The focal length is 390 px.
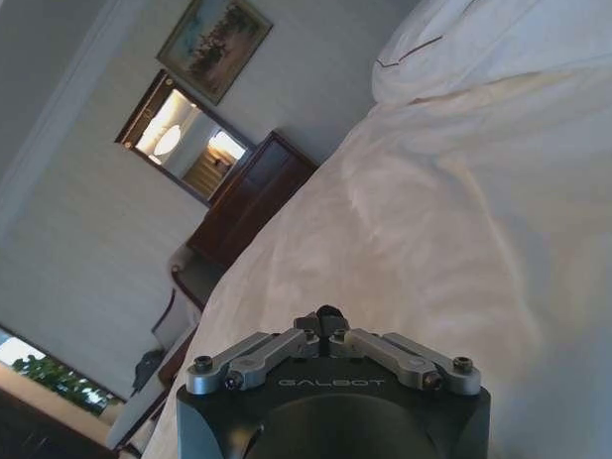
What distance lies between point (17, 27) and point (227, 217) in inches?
70.71

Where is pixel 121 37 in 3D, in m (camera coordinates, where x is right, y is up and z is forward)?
(-1.496, 1.561, 3.124)

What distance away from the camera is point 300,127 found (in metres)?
3.357

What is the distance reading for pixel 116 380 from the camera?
404.0cm

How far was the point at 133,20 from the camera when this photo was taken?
309.7 centimetres

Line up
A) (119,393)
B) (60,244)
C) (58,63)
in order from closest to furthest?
1. (58,63)
2. (60,244)
3. (119,393)

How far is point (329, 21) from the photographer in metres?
3.126

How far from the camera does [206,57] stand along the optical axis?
10.438 feet

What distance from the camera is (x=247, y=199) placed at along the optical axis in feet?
10.013

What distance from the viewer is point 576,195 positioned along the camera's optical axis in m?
0.282

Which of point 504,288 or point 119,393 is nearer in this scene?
point 504,288

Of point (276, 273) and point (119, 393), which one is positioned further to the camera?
point (119, 393)

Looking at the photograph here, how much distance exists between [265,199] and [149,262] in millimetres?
1445

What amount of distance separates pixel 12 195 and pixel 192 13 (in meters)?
2.269

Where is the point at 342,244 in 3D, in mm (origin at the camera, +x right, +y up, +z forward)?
(58, -24, 619)

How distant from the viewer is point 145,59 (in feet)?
10.445

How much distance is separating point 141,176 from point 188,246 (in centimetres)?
85.5
